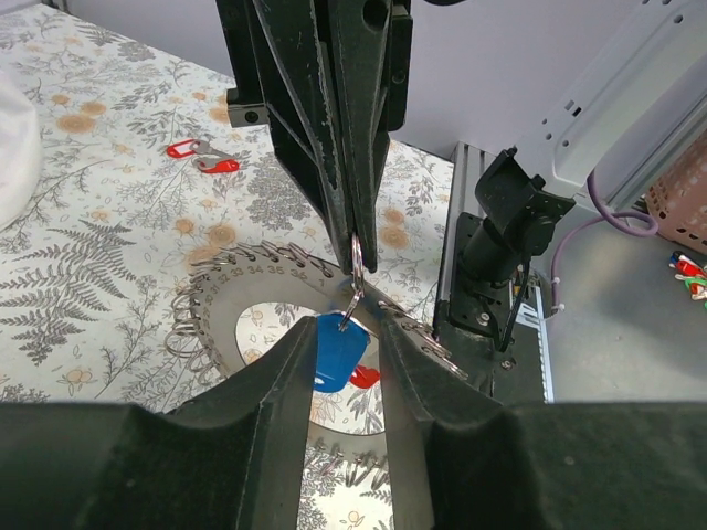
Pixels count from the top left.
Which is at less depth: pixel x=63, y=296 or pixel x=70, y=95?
Pixel x=63, y=296.
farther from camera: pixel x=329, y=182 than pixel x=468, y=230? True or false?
False.
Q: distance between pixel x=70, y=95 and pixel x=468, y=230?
About 54 cm.
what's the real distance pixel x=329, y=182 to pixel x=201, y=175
About 42 cm.
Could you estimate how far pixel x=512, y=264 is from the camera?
About 48 cm.
